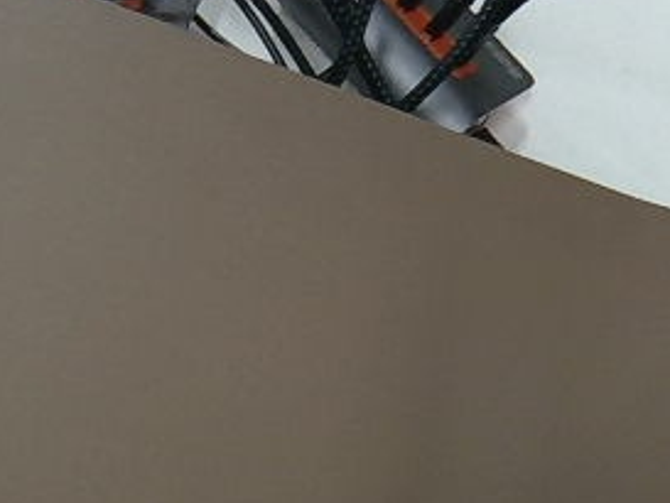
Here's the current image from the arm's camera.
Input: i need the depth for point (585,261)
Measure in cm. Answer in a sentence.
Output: The estimated depth of point (585,261) from the camera is 38.0 cm.
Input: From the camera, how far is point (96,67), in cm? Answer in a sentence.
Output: The distance from the camera to point (96,67) comes out to 34.7 cm.
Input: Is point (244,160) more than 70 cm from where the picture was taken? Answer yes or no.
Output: No.
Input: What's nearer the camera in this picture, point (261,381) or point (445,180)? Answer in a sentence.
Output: Between point (445,180) and point (261,381), the nearer to the camera turns out to be point (261,381).
